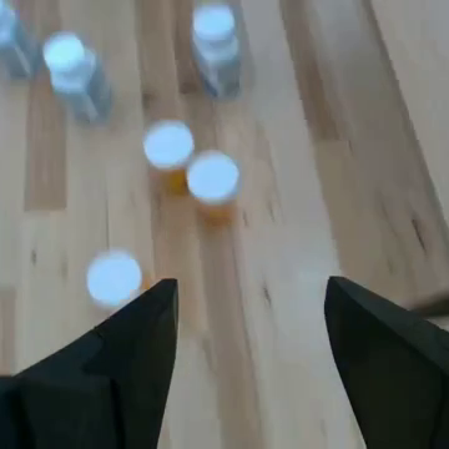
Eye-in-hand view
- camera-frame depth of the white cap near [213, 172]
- about 13.8 inches
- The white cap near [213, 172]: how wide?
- about 1.9 inches
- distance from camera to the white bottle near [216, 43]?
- about 15.1 inches
